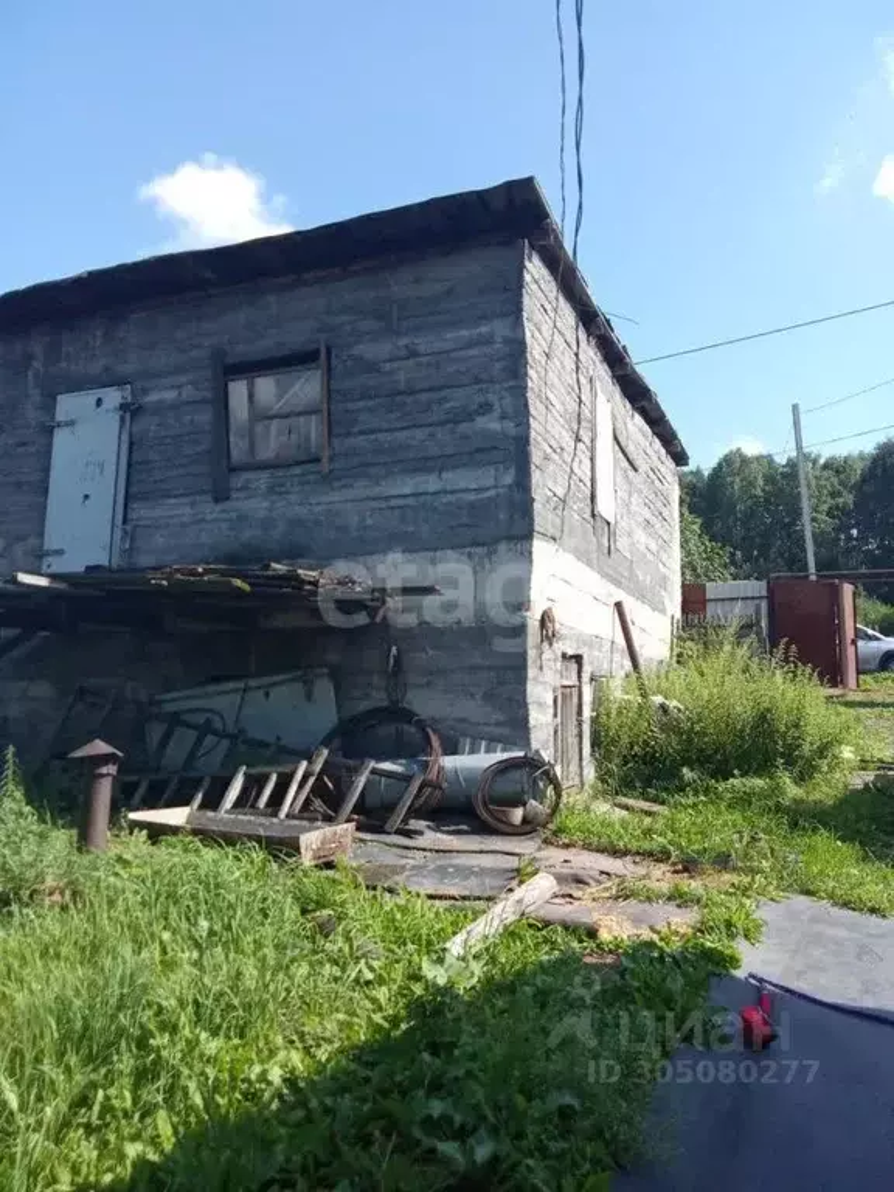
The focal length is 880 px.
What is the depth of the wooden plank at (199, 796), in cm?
660.5
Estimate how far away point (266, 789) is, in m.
6.578
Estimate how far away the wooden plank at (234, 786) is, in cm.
644.1
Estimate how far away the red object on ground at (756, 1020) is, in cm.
332.9
